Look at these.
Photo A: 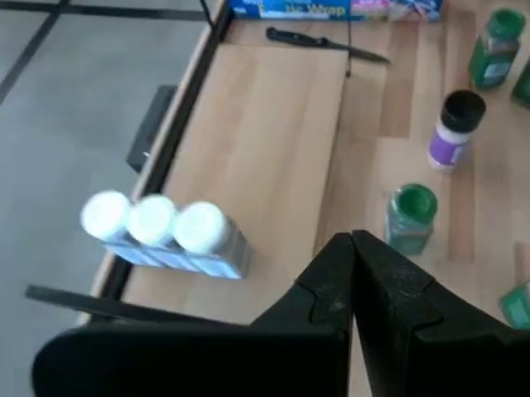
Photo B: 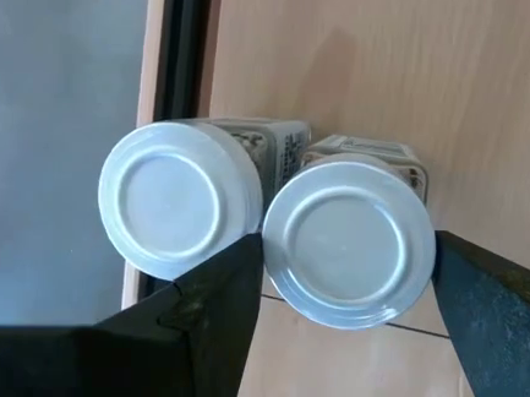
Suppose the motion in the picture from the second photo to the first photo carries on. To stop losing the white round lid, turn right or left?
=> left
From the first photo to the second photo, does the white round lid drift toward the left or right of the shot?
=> right
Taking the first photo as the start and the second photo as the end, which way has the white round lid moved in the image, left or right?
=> right
